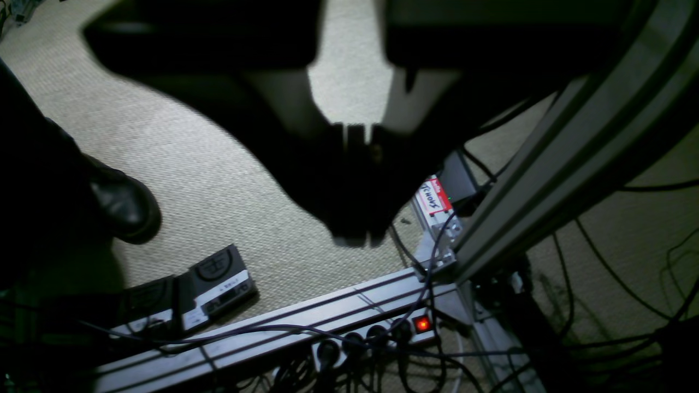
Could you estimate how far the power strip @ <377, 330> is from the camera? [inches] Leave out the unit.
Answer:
19.1
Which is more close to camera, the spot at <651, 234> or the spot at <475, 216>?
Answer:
spot at <475, 216>
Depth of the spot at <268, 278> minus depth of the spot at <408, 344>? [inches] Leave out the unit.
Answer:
3.1
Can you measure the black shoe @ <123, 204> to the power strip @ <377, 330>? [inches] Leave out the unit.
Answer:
21.2
